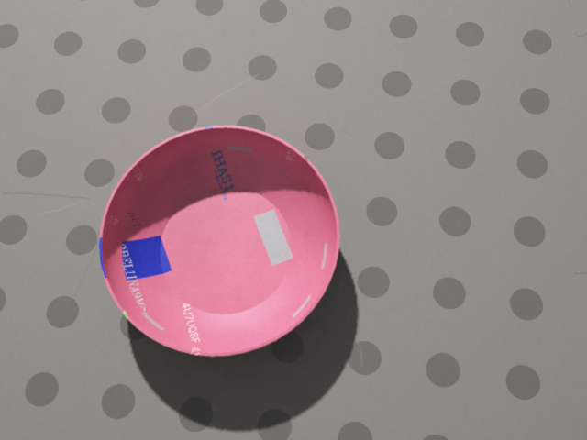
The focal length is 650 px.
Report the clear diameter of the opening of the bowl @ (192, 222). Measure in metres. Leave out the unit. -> 0.089
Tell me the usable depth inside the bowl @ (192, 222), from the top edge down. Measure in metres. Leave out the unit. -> 0.020
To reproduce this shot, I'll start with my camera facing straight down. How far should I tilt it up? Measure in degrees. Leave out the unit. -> 18
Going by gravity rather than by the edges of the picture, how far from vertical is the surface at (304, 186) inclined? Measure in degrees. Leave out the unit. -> 42
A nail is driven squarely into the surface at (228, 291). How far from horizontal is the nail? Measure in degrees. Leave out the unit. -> 90
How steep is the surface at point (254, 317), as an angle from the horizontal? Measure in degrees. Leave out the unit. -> 29
